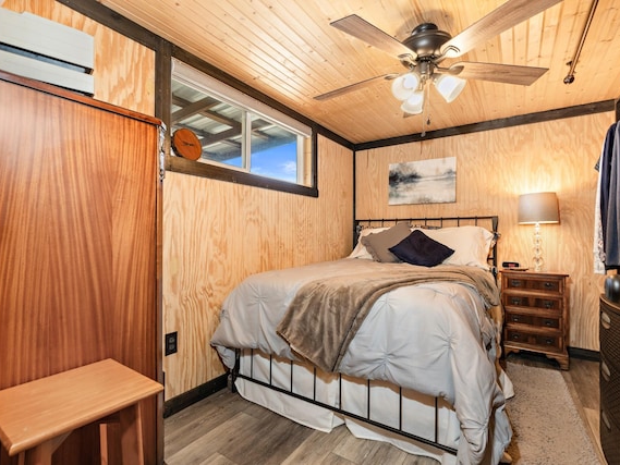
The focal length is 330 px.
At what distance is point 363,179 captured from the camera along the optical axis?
428 cm

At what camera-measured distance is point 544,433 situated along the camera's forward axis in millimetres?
1832

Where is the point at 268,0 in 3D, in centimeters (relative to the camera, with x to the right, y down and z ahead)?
(-22, -122, 172)

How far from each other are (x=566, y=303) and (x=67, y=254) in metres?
3.43

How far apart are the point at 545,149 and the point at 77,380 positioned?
13.0 ft

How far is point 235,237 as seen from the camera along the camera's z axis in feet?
8.32

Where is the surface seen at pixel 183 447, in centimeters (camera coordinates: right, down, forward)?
(-67, 113, 170)

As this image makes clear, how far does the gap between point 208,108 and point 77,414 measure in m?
2.25

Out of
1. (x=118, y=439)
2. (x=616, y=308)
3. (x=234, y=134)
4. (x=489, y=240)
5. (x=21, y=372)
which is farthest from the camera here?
(x=489, y=240)

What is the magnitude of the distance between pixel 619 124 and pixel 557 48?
972 mm

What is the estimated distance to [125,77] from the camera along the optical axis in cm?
185

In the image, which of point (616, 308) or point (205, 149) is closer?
point (616, 308)

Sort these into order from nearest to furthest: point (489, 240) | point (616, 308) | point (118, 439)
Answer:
point (118, 439), point (616, 308), point (489, 240)

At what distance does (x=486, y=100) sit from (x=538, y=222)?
1.19 meters

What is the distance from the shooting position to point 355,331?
161cm

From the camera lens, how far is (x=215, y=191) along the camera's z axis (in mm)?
2370

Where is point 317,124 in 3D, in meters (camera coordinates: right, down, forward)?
(0.08, -1.18, 3.57)

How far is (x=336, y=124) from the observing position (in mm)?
3619

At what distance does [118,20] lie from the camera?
1.81 m

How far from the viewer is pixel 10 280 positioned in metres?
0.90

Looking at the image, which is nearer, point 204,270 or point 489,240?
point 204,270

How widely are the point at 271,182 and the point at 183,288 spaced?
124cm

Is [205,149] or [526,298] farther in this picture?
[526,298]
